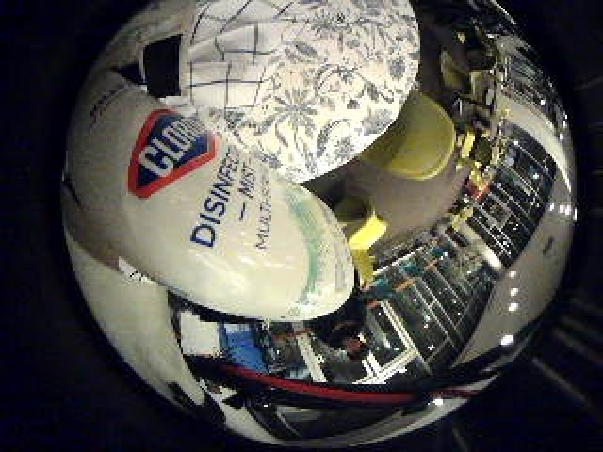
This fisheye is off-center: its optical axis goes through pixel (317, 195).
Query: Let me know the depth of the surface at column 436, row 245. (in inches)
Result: 123.6 inches
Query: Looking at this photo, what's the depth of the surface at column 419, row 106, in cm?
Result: 56.5 centimeters
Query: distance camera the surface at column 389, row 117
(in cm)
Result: 39.2 centimeters
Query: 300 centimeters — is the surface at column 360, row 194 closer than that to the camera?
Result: Yes
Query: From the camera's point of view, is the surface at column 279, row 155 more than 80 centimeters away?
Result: No
